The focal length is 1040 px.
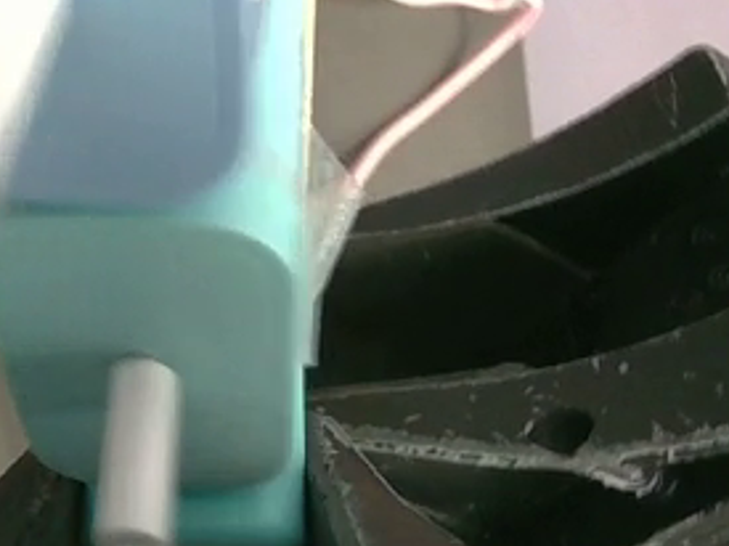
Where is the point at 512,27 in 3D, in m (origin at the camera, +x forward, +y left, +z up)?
(0.568, -0.076, 0.128)

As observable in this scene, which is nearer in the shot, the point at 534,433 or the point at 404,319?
the point at 534,433

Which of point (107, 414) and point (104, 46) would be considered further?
point (107, 414)

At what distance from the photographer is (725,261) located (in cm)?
19.1

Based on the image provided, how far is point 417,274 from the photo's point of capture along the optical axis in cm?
20.4

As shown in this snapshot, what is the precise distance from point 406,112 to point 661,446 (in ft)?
1.20

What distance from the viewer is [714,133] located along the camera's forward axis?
0.19 m

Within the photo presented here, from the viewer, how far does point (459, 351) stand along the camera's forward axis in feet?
0.72

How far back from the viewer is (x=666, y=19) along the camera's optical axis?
0.61 m

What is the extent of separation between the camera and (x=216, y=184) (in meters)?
0.08

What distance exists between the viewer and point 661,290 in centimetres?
19.9

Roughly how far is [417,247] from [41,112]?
0.13 metres

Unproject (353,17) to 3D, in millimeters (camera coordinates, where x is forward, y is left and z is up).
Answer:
(478, 6, 115)

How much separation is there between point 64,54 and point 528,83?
60.5cm

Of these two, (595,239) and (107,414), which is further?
(595,239)

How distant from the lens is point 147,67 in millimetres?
72

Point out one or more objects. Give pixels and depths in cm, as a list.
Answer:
- pale blue adapter (144, 14): 6.9 cm
- teal plug (155, 385): 9.5 cm
